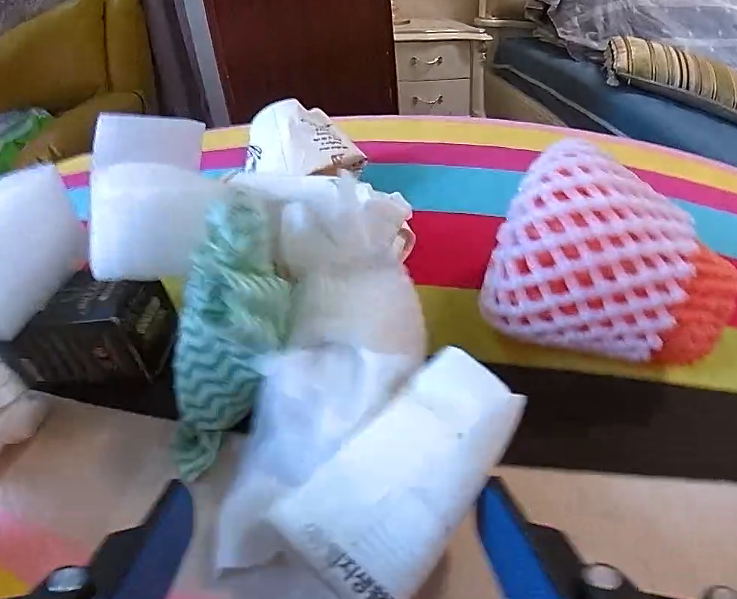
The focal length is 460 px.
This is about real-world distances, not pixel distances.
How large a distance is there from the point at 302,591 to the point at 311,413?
54mm

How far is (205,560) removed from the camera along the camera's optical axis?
0.12 m

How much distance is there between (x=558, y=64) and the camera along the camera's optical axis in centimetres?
121.2

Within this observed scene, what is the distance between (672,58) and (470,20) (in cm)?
95.0

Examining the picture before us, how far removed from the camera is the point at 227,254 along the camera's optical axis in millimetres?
139

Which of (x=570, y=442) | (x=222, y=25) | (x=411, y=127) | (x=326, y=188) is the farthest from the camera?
(x=222, y=25)

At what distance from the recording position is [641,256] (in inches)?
5.23

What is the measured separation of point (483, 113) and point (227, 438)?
1.66 m

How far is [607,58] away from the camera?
104.9cm

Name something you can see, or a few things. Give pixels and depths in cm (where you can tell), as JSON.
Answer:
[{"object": "bed", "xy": [600, 105], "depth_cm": 103.0}, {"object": "black box", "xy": [97, 332], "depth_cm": 15.6}, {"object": "green wavy cloth", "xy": [225, 325], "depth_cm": 13.2}, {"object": "pink-and-orange foam fruit net", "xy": [599, 264]}]

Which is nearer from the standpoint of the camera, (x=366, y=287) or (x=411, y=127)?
(x=366, y=287)

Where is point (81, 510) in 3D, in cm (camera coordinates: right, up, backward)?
(-10.6, -7.5, -13.4)

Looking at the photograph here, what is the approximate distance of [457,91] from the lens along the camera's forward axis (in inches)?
58.60

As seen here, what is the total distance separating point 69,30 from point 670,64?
1738 millimetres

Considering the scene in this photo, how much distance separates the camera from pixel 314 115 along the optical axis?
26.2cm

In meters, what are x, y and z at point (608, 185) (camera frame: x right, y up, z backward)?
(0.081, 0.041, -0.139)

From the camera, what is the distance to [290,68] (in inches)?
25.37

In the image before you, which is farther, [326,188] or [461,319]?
[461,319]
